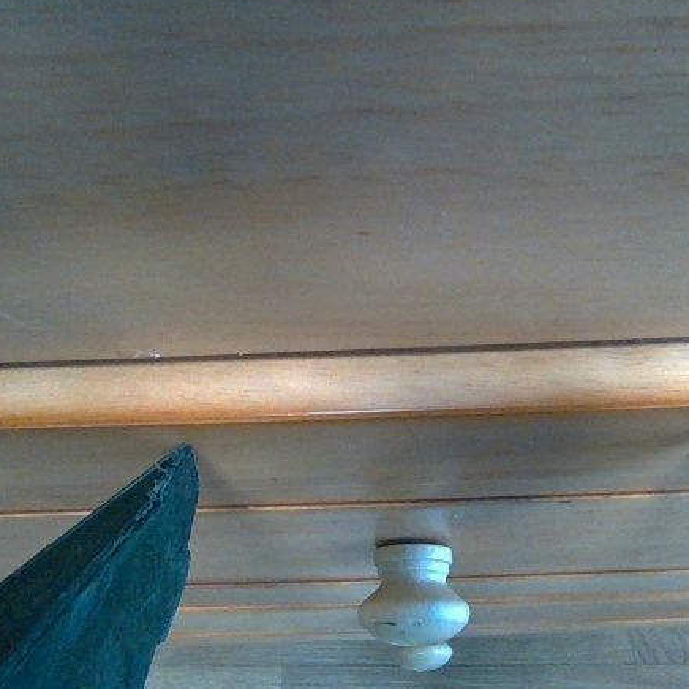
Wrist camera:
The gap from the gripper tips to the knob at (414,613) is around 5.2 cm.
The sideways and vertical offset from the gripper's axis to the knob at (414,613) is 0.3 cm left and 5.1 cm down.
